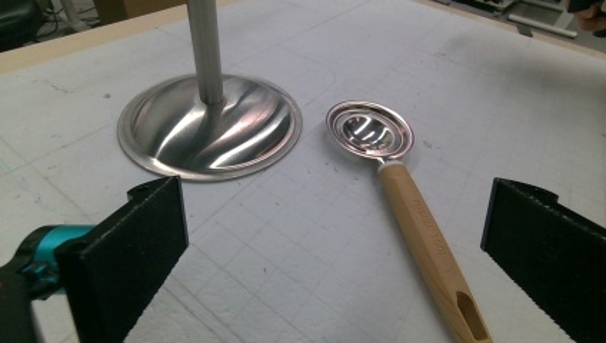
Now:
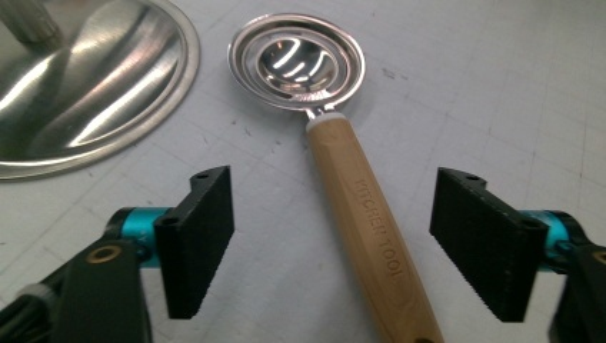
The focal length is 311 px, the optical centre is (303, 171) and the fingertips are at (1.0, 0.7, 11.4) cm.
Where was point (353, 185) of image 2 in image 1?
[412, 202]
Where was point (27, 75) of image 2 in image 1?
[195, 121]
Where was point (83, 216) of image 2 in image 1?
[237, 207]
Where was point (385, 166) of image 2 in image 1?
[429, 200]
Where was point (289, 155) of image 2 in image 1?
[364, 186]
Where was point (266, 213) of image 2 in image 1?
[352, 219]
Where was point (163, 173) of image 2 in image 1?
[284, 188]
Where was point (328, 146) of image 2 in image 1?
[394, 179]
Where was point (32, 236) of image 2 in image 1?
[206, 214]
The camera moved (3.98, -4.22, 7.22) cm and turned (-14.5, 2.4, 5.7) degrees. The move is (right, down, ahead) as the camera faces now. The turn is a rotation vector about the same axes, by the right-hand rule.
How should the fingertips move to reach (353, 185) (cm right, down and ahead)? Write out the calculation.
In image 1: (412, 202)
Lens distortion: small
Corrected for the turn = (412, 202) rotated by (14.5, -2.4, -5.7) degrees = (397, 113)
Shift in y = 113 - 185 = -72 px
Pixels from centre = 113 - 171 = -58 px
Depth = (focal length * move down - pixels from centre * move ahead) / shift = (311 * (-4.22) - (-58) * 7.22) / (-72) = (-1312.42 - (-418.76)) / (-72) = -893.66 / (-72) = 12.4 cm
Right of the camera = (x - centre x) * depth / focal length = (353 - 303) * 12.4 / 311 = 2.0 cm
Down from the camera = (y - centre y) * depth / focal length = (185 - 171) * 12.4 / 311 = 0.6 cm
From the fingertips = (right, down, depth) - fingertips = (2.0, 0.6, 12.4) - (1.0, 0.7, 11.4) = (1.0, -0.1, 1.0) cm
Between the fingers? maybe
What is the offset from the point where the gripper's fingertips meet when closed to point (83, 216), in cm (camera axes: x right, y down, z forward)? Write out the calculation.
In image 1: (237, 207)
Lens distortion: small
Corrected for the turn = (237, 207) rotated by (14.5, -2.4, -5.7) degrees = (223, 135)
Shift in x = 223 - 83 = 140 px
Pixels from centre = 223 - 303 = -80 px
Depth = (focal length * move right - pixels from centre * move ahead) / shift = (311 * 3.98 - (-80) * 7.22) / 140 = (1237.78 - (-577.6)) / 140 = 1815.38 / 140 = 13.0 cm
Right of the camera = (x - centre x) * depth / focal length = (83 - 303) * 13.0 / 311 = -9.2 cm
Down from the camera = (y - centre y) * depth / focal length = (216 - 171) * 13.0 / 311 = 1.9 cm
From the fingertips = (right, down, depth) - fingertips = (-9.2, 1.9, 13.0) - (1.0, 0.7, 11.4) = (-10.2, 1.2, 1.6) cm
Between the fingers? no
